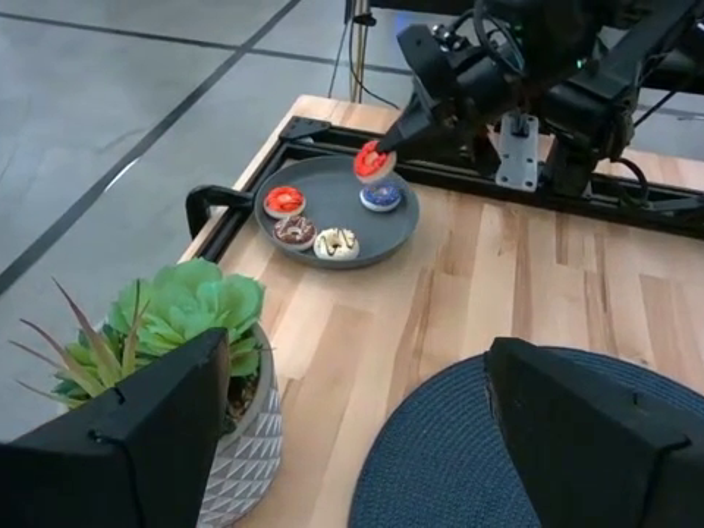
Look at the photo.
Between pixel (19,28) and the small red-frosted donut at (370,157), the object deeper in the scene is pixel (19,28).
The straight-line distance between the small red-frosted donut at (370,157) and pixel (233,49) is 289.7 centimeters.
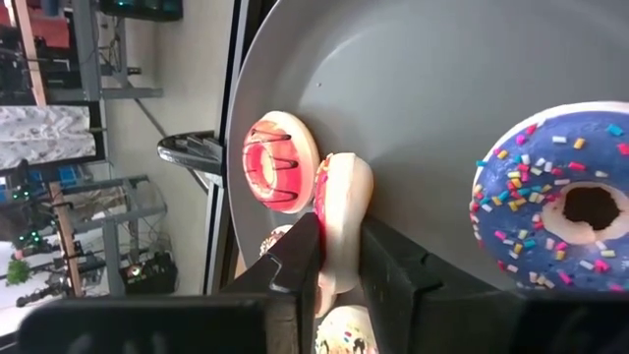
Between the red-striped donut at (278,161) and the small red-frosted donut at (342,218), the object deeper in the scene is the red-striped donut.
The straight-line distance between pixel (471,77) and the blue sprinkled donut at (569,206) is 4.2 centimeters.
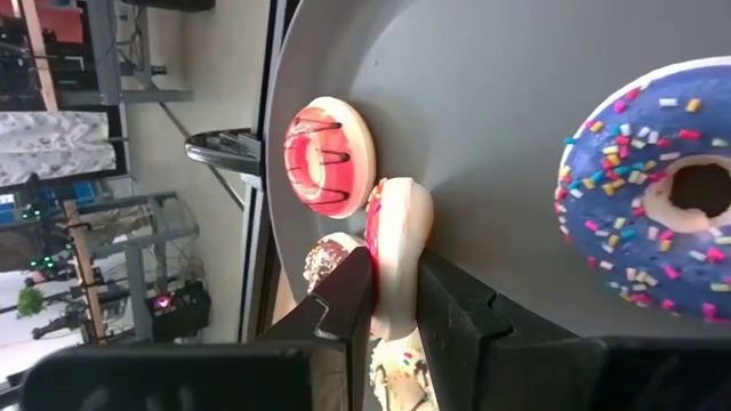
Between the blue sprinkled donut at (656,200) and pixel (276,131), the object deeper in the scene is pixel (276,131).
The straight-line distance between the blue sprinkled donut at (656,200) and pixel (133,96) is 310.4 centimeters.
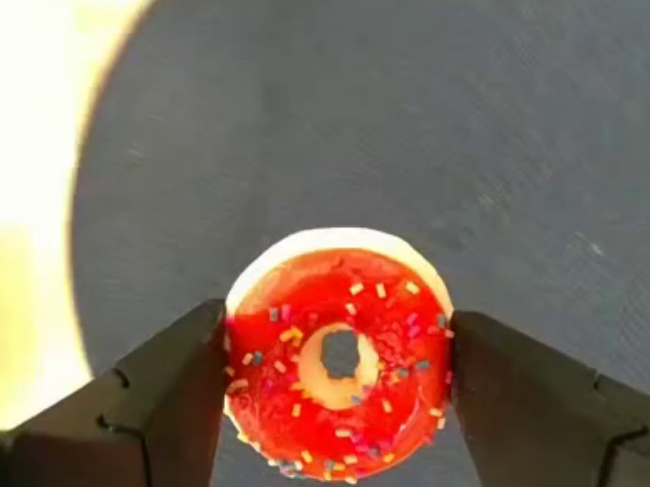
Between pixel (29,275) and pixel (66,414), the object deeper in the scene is pixel (29,275).
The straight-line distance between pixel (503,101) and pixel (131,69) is 18.3 centimeters.
